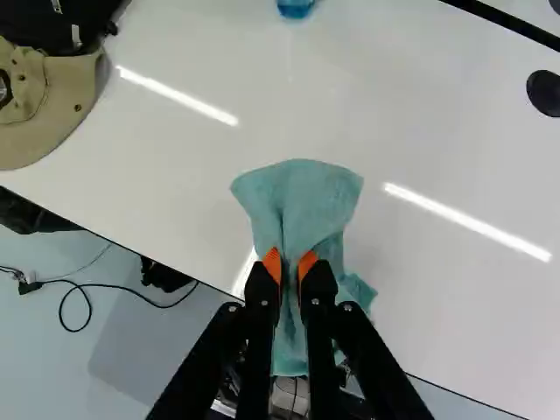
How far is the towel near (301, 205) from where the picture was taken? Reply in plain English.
It's 0.159 metres away.
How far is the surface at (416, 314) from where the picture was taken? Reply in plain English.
Somewhere near 0.288 metres.
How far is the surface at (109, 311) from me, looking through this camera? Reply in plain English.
Roughly 1.035 metres.
